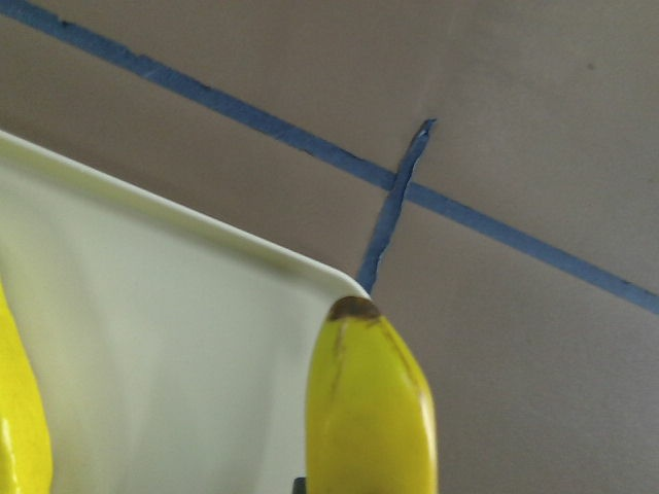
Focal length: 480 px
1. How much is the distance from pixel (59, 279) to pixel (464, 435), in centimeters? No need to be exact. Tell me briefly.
~20 centimetres
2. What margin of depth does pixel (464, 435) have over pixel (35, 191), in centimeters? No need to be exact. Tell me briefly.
It's 4 centimetres deeper.
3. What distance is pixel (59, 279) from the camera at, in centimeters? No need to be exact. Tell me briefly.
The depth is 20 centimetres.
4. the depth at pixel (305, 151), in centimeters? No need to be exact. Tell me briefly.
It's about 22 centimetres away.
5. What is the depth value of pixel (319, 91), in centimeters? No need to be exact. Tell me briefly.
Looks like 23 centimetres.
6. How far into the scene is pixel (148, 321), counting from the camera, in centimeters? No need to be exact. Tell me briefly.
Somewhere near 20 centimetres.
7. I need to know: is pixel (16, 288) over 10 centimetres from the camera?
yes
